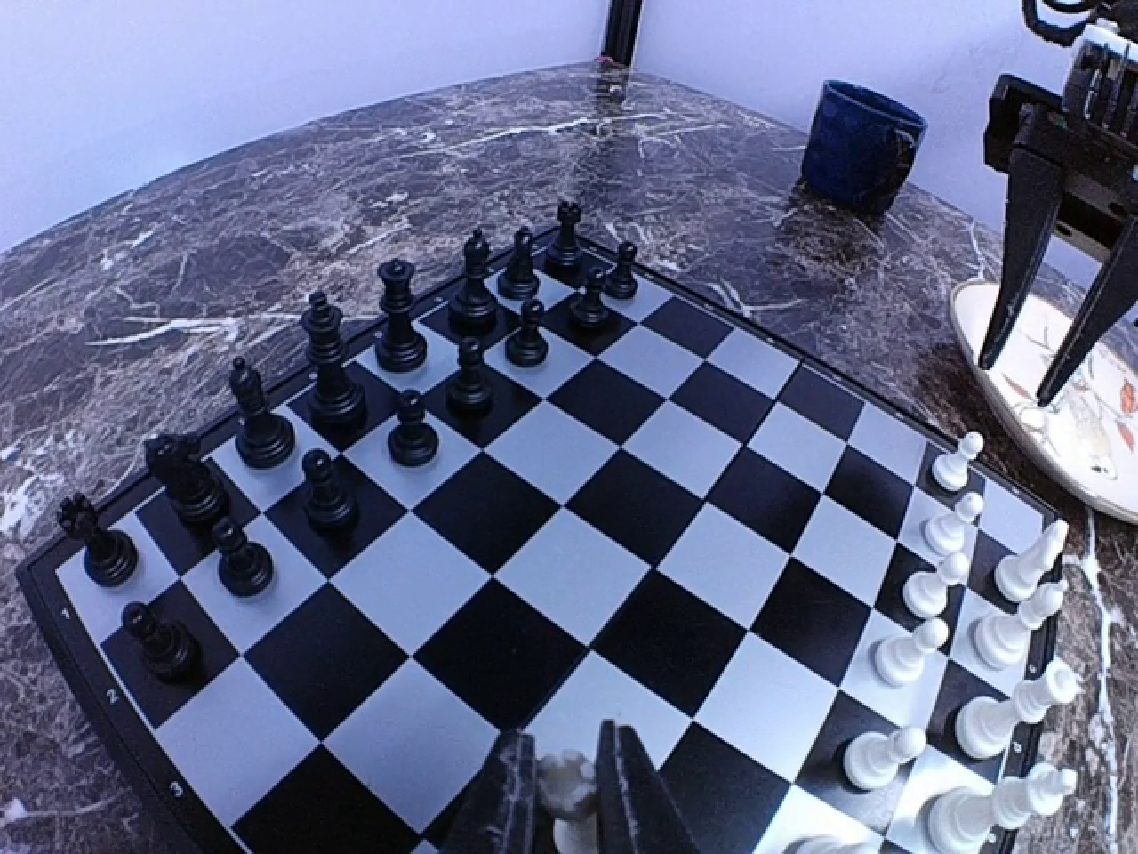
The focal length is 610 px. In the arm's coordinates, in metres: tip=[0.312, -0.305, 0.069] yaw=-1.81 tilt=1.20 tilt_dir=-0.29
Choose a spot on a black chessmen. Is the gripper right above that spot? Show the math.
Black chessmen: at (112, 555)
Where the gripper would land: (568, 752)
Offset right in the image ≈ -0.123 m
Offset up in the image ≈ 0.046 m
Image right, in the arm's axes = (cos(yaw), sin(yaw)) = (cos(-1.81), sin(-1.81)) = (-0.237, -0.972)
Image up, in the arm's axes = (-sin(yaw), cos(yaw)) = (0.972, -0.237)
Move = offset right · image right + offset up · image up = -0.123 · (-0.237, -0.972) + 0.046 · (0.972, -0.237) = (0.074, 0.109) m
Target = tip + move = (0.312, -0.305) + (0.074, 0.109) = (0.386, -0.196) m
Length of the move = √(0.074² + 0.109²) = 0.132 m
Lined up (within 0.02 m)? 0.132 ≥ 0.02, so no
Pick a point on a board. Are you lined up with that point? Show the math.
Board: at (669, 543)
Where the gripper would land: (568, 752)
Offset right in the image ≈ 0.036 m
Offset up in the image ≈ 0.072 m
Image right, in the arm's axes = (cos(yaw), sin(yaw)) = (cos(-1.81), sin(-1.81)) = (-0.237, -0.972)
Image up, in the arm's axes = (-sin(yaw), cos(yaw)) = (0.972, -0.237)
Move = offset right · image right + offset up · image up = 0.036 · (-0.237, -0.972) + 0.072 · (0.972, -0.237) = (0.061, -0.052) m
Target = tip + move = (0.312, -0.305) + (0.061, -0.052) = (0.373, -0.357) m
Length of the move = √(0.061² + (-0.052)²) = 0.080 m
Lined up (within 0.02 m)? 0.080 ≥ 0.02, so no
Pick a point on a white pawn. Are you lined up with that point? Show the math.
White pawn: at (927, 588)
Where the gripper would land: (568, 752)
Offset right in the image ≈ 0.118 m
Offset up in the image ≈ 0.051 m
Image right, in the arm's axes = (cos(yaw), sin(yaw)) = (cos(-1.81), sin(-1.81)) = (-0.237, -0.972)
Image up, in the arm's axes = (-sin(yaw), cos(yaw)) = (0.972, -0.237)
Move = offset right · image right + offset up · image up = 0.118 · (-0.237, -0.972) + 0.051 · (0.972, -0.237) = (0.022, -0.127) m
Target = tip + move = (0.312, -0.305) + (0.022, -0.127) = (0.334, -0.432) m
Length of the move = √(0.022² + (-0.127)²) = 0.129 m
Lined up (within 0.02 m)? 0.129 ≥ 0.02, so no
